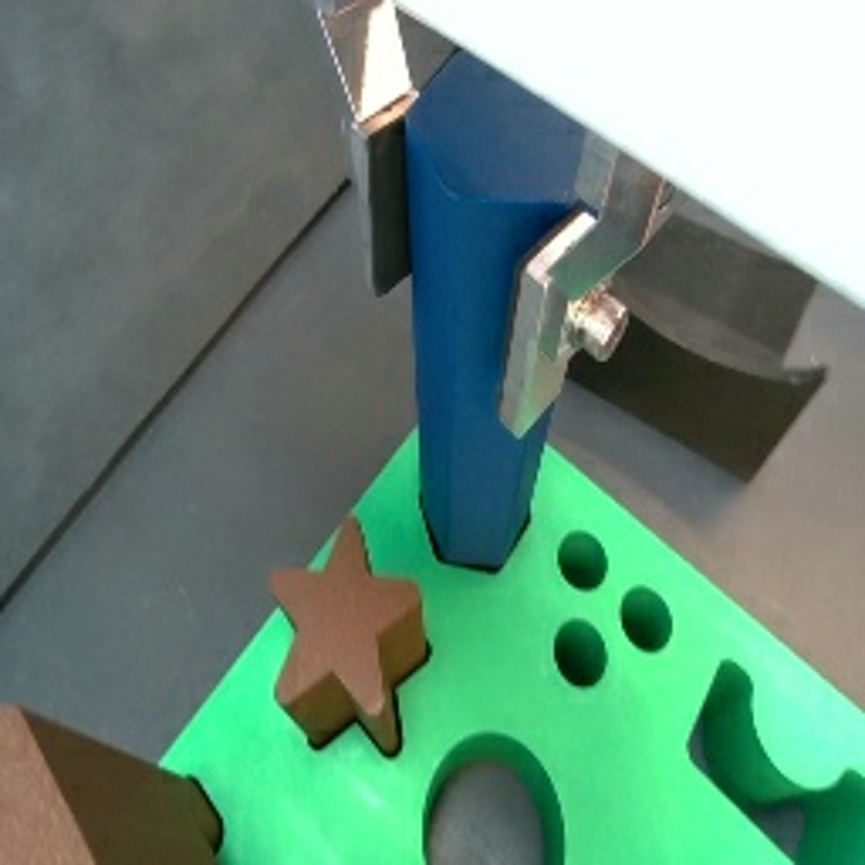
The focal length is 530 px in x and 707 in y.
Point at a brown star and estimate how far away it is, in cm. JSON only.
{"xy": [346, 636], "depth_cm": 17.5}
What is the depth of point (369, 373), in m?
0.347
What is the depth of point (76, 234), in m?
0.308
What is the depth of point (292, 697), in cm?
16.7
